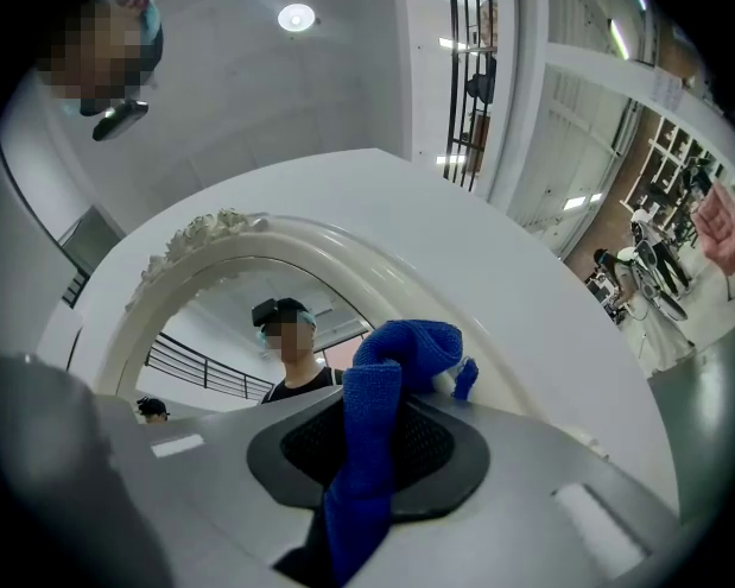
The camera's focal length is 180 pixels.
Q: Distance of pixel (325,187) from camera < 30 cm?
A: Nope.
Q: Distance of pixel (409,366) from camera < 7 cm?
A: Nope.
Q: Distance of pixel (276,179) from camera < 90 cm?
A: Yep.
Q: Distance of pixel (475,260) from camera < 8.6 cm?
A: Nope.
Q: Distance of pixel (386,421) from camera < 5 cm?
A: Nope.
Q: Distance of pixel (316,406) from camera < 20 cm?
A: Yep.
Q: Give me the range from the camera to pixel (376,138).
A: 297.7 cm.
